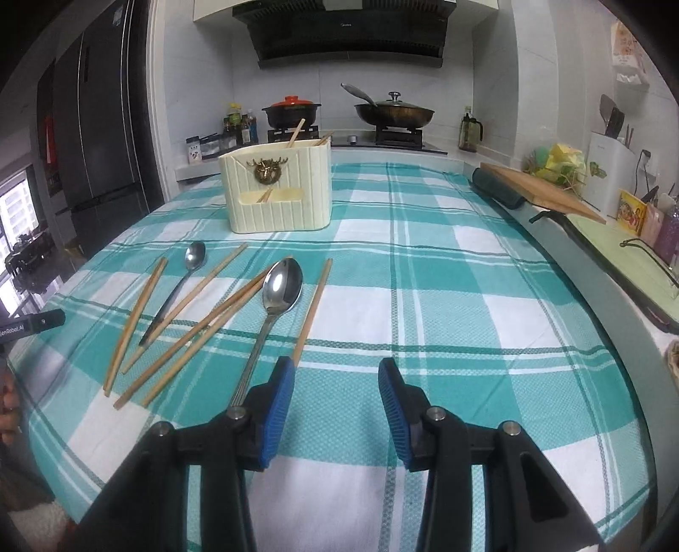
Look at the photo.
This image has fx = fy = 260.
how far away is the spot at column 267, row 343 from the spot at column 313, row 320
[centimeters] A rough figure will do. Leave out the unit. 4
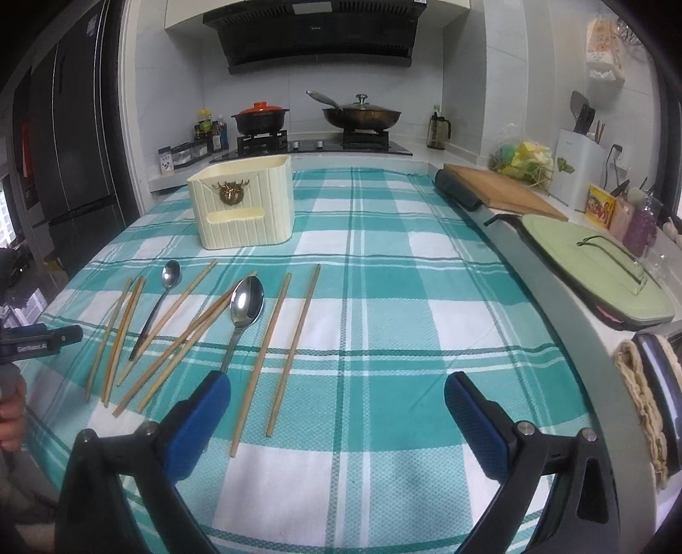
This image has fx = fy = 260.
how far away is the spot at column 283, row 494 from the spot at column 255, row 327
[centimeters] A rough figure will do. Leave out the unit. 17
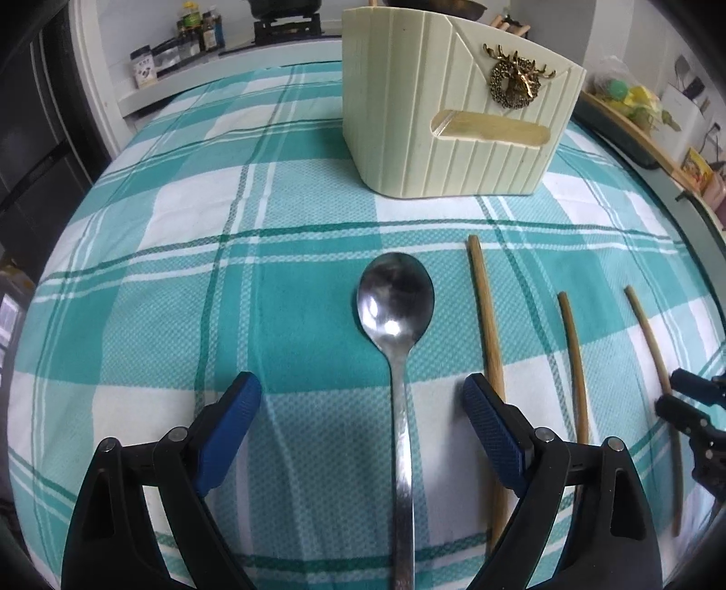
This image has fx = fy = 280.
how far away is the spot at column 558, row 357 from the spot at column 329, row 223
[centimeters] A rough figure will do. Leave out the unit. 15
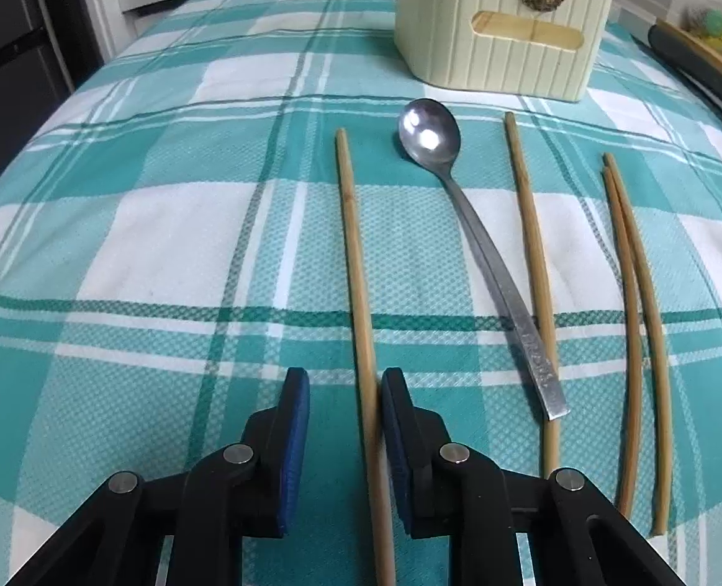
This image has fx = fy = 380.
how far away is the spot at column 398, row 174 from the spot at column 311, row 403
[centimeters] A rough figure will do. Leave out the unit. 12
